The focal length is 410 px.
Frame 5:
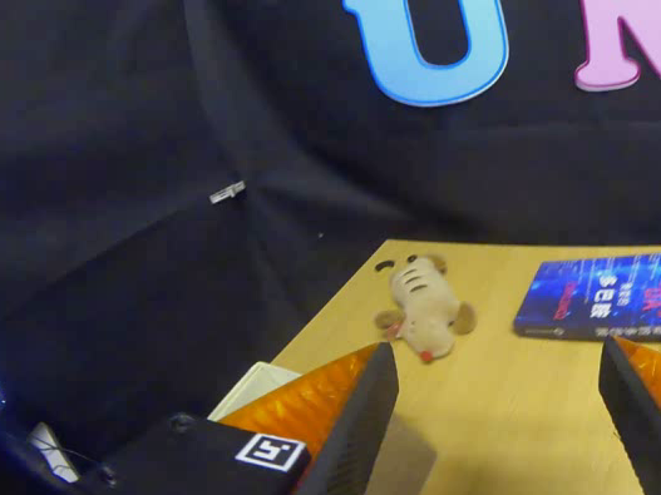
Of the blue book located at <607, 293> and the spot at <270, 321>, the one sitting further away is the spot at <270, 321>.
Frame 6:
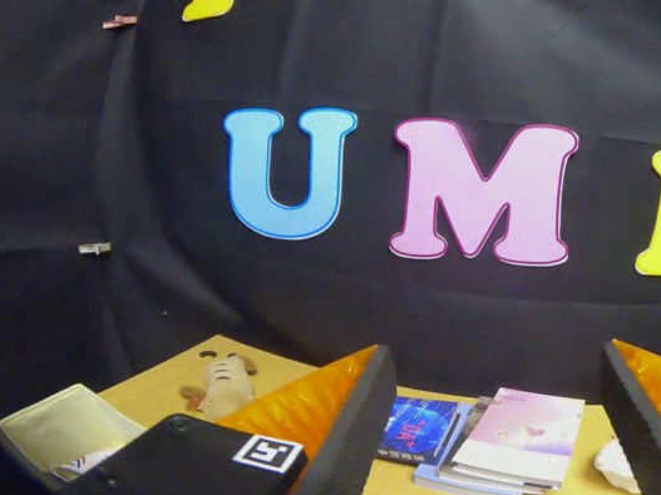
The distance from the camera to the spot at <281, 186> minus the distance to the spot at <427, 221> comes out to 0.14 meters.
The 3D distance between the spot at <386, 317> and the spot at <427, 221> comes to 0.27 meters.
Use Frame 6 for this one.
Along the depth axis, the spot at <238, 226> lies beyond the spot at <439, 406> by 0.38 meters.
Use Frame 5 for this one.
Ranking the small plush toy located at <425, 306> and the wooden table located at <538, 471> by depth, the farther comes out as the small plush toy.
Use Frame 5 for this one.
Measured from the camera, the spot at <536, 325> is 0.54 meters away.
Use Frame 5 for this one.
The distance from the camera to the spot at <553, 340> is 0.54 meters.
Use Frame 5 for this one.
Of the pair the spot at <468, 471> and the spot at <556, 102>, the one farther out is the spot at <556, 102>.
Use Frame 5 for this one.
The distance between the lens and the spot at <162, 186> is 1.06 meters.
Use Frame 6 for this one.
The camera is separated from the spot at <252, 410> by 0.12 meters.
